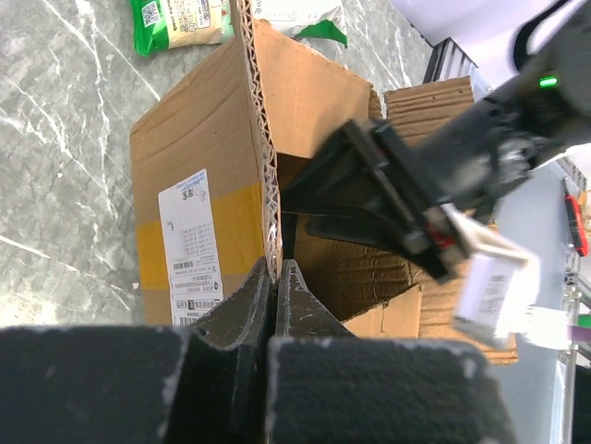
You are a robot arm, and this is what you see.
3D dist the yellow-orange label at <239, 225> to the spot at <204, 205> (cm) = 4
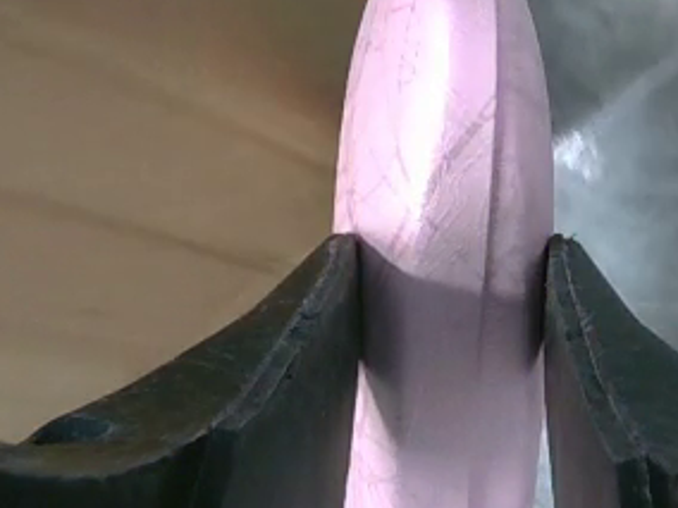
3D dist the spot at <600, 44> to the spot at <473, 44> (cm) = 13
